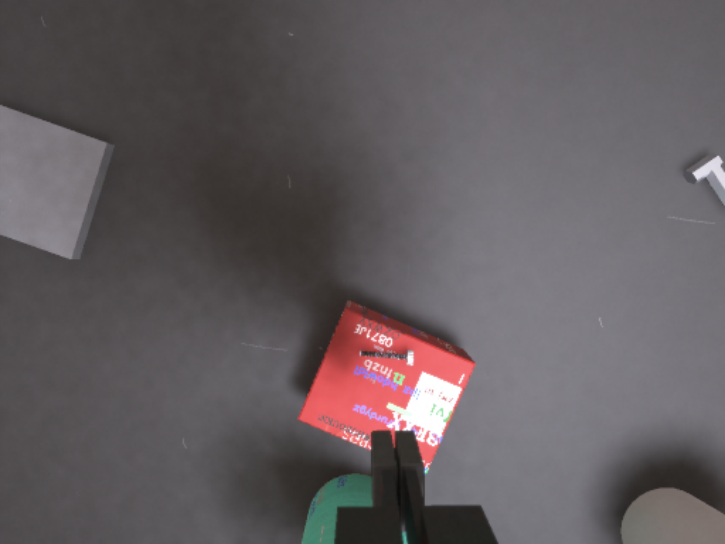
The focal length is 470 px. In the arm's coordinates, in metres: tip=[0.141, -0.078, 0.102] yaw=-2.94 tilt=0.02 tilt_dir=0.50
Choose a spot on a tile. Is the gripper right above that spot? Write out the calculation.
Tile: at (48, 183)
Spot straight below the gripper: (386, 392)
Gap right in the picture ≈ -0.176 m
Gap up in the picture ≈ 0.106 m
Picture right, in the arm's axes = (cos(yaw), sin(yaw)) = (cos(-2.94), sin(-2.94)) = (-0.980, -0.200)
Picture up, in the arm's axes = (-sin(yaw), cos(yaw)) = (0.200, -0.980)
Move = gap right × picture right + gap up × picture up = -0.176 × (-0.980, -0.200) + 0.106 × (0.200, -0.980) = (0.194, -0.069) m
New position = tip + move = (0.141, -0.078) + (0.194, -0.069) = (0.335, -0.147) m
Length of the move = √(0.194² + (-0.069)²) = 0.206 m
Lined up (within 0.02 m)? 0.206 ≥ 0.02, so no
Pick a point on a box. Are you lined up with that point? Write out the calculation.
Box: at (387, 383)
Spot straight below the gripper: (386, 392)
Gap right in the picture ≈ 0.001 m
Gap up in the picture ≈ 0.005 m
Picture right, in the arm's axes = (cos(yaw), sin(yaw)) = (cos(-2.94), sin(-2.94)) = (-0.980, -0.200)
Picture up, in the arm's axes = (-sin(yaw), cos(yaw)) = (0.200, -0.980)
Move = gap right × picture right + gap up × picture up = 0.001 × (-0.980, -0.200) + 0.005 × (0.200, -0.980) = (0.000, -0.005) m
New position = tip + move = (0.141, -0.078) + (0.000, -0.005) = (0.141, -0.083) m
Length of the move = √(0.000² + (-0.005)²) = 0.005 m
Lined up (within 0.02 m)? 0.005 < 0.02, so yes
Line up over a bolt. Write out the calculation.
Bolt: at (391, 356)
Spot straight below the gripper: (386, 392)
Gap right in the picture ≈ 0.003 m
Gap up in the picture ≈ 0.019 m
Picture right, in the arm's axes = (cos(yaw), sin(yaw)) = (cos(-2.94), sin(-2.94)) = (-0.980, -0.200)
Picture up, in the arm's axes = (-sin(yaw), cos(yaw)) = (0.200, -0.980)
Move = gap right × picture right + gap up × picture up = 0.003 × (-0.980, -0.200) + 0.019 × (0.200, -0.980) = (0.001, -0.019) m
New position = tip + move = (0.141, -0.078) + (0.001, -0.019) = (0.142, -0.097) m
Length of the move = √(0.001² + (-0.019)²) = 0.019 m
Lined up before the move (within 0.02 m)? 0.019 < 0.02, so yes
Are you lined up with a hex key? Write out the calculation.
Hex key: at (710, 173)
Spot straight below the gripper: (386, 392)
Gap right in the picture ≈ 0.170 m
Gap up in the picture ≈ 0.106 m
Picture right, in the arm's axes = (cos(yaw), sin(yaw)) = (cos(-2.94), sin(-2.94)) = (-0.980, -0.200)
Picture up, in the arm's axes = (-sin(yaw), cos(yaw)) = (0.200, -0.980)
Move = gap right × picture right + gap up × picture up = 0.170 × (-0.980, -0.200) + 0.106 × (0.200, -0.980) = (-0.145, -0.138) m
New position = tip + move = (0.141, -0.078) + (-0.145, -0.138) = (-0.004, -0.216) m
Length of the move = √((-0.145)² + (-0.138)²) = 0.200 m
Lined up (within 0.02 m)? 0.200 ≥ 0.02, so no
